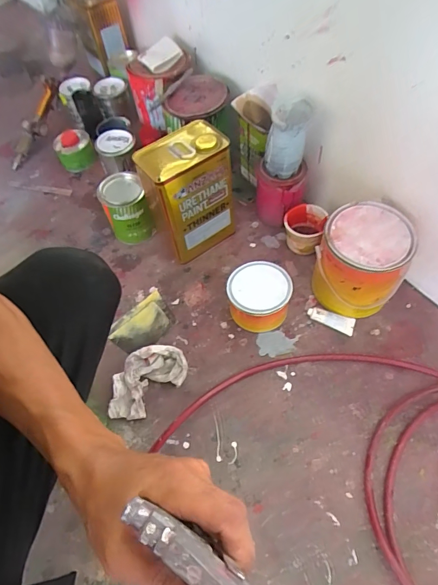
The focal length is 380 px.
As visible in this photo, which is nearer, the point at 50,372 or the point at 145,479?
the point at 145,479

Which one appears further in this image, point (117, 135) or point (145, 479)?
point (117, 135)

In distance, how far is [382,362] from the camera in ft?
2.33

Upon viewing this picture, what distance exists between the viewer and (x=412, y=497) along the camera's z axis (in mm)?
592

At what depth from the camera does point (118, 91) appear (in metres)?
1.19

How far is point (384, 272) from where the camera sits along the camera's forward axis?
25.31 inches

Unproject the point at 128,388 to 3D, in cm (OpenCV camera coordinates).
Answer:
(-16.8, 17.7, 70.4)

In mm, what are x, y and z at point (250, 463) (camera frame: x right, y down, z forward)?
(52, 286, 636)

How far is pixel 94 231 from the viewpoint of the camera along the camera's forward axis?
970 millimetres

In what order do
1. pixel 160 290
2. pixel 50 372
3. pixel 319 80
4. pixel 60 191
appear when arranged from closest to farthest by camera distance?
pixel 50 372 < pixel 319 80 < pixel 160 290 < pixel 60 191

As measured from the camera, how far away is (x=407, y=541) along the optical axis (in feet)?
1.85

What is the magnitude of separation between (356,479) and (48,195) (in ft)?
3.41

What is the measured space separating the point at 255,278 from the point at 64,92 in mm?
933

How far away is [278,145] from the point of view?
0.75m

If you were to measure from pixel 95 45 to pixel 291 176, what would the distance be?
101.1 centimetres

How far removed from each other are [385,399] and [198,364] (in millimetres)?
346

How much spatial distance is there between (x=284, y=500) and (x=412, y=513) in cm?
19.4

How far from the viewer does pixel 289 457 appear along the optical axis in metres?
0.64

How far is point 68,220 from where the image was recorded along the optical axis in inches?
40.53

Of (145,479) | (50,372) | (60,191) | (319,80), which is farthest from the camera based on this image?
(60,191)

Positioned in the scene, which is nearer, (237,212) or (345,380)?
(345,380)

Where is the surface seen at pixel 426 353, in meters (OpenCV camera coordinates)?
(0.390, 0.115, 0.715)

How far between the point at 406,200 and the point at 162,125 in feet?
2.28
